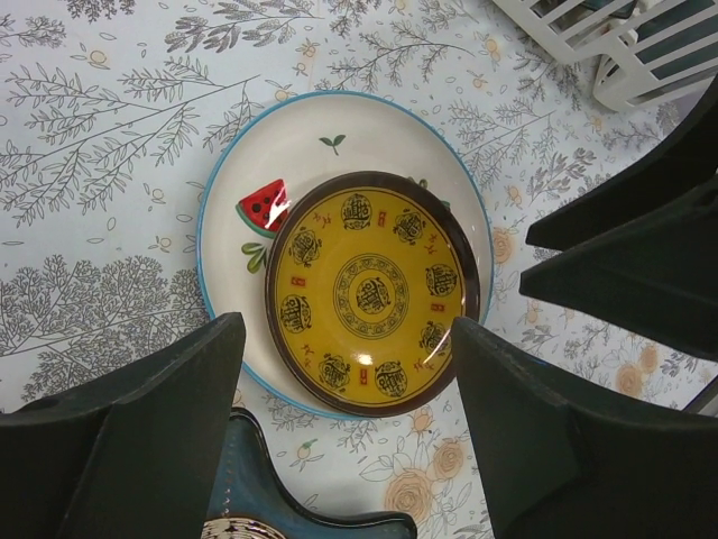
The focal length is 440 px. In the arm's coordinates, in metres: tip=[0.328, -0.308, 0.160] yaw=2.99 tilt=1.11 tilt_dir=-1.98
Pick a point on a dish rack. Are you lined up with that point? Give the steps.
Dish rack: at (656, 45)
Going straight down, the gripper lands at: (258, 334)
Offset right in the picture ≈ 0.291 m
Offset up in the picture ≈ 0.230 m
Picture right, in the arm's axes = (cos(yaw), sin(yaw)) = (cos(2.99), sin(2.99)) = (-0.989, 0.151)
Picture up, in the arm's axes = (-sin(yaw), cos(yaw)) = (-0.151, -0.989)
Move = offset right × picture right + offset up × picture up = 0.291 × (-0.989, 0.151) + 0.230 × (-0.151, -0.989) = (-0.323, -0.184) m
Goal = tip + move = (0.328, -0.308) + (-0.323, -0.184) = (0.005, -0.492) m
Distance to move = √((-0.323)² + (-0.184)²) = 0.372 m
Lined up (within 0.02 m)? 0.372 ≥ 0.02, so no
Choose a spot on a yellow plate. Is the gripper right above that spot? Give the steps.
Yellow plate: at (373, 274)
Going straight down, the gripper lands at: (258, 334)
Offset right in the picture ≈ 0.074 m
Offset up in the picture ≈ 0.040 m
Picture right, in the arm's axes = (cos(yaw), sin(yaw)) = (cos(2.99), sin(2.99)) = (-0.989, 0.151)
Picture up, in the arm's axes = (-sin(yaw), cos(yaw)) = (-0.151, -0.989)
Move = offset right × picture right + offset up × picture up = 0.074 × (-0.989, 0.151) + 0.040 × (-0.151, -0.989) = (-0.079, -0.028) m
Goal = tip + move = (0.328, -0.308) + (-0.079, -0.028) = (0.249, -0.336) m
Distance to move = √((-0.079)² + (-0.028)²) = 0.084 m
Lined up (within 0.02 m)? 0.084 ≥ 0.02, so no
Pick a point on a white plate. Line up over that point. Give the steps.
White plate: at (385, 139)
Going straight down, the gripper lands at: (258, 334)
Offset right in the picture ≈ 0.081 m
Offset up in the picture ≈ 0.132 m
Picture right, in the arm's axes = (cos(yaw), sin(yaw)) = (cos(2.99), sin(2.99)) = (-0.989, 0.151)
Picture up, in the arm's axes = (-sin(yaw), cos(yaw)) = (-0.151, -0.989)
Move = offset right × picture right + offset up × picture up = 0.081 × (-0.989, 0.151) + 0.132 × (-0.151, -0.989) = (-0.100, -0.118) m
Goal = tip + move = (0.328, -0.308) + (-0.100, -0.118) = (0.228, -0.426) m
Distance to move = √((-0.100)² + (-0.118)²) = 0.155 m
Lined up before the move (within 0.02 m)? 0.155 ≥ 0.02, so no
